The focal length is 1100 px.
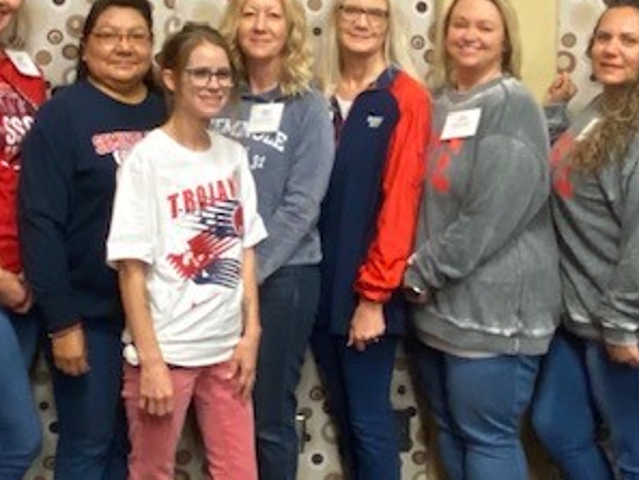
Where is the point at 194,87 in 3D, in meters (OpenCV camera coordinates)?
(-0.27, -0.33, 2.35)

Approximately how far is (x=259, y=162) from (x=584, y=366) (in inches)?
38.3

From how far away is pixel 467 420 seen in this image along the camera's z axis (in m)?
2.69

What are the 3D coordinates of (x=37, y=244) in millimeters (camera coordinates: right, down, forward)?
(-611, 10, 2383)

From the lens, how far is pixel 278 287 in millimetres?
2637

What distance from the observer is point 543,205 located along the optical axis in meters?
2.60

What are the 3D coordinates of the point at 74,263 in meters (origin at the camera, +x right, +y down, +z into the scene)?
(-0.55, 0.05, 2.46)

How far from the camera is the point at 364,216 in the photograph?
266 centimetres

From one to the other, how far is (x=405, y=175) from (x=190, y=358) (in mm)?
676

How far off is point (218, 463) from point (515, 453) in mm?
749

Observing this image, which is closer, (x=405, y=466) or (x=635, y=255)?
(x=635, y=255)

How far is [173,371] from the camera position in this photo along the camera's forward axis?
2413 mm

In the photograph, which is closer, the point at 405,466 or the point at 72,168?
the point at 72,168

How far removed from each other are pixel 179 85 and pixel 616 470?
1.56m

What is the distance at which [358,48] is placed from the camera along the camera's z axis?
8.84 ft

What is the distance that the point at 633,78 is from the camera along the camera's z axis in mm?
2508

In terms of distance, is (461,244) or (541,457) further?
(541,457)

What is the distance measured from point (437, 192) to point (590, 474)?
0.84 m

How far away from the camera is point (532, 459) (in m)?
3.17

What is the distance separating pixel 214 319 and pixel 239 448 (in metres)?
0.32

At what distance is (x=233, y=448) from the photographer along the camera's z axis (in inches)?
98.7
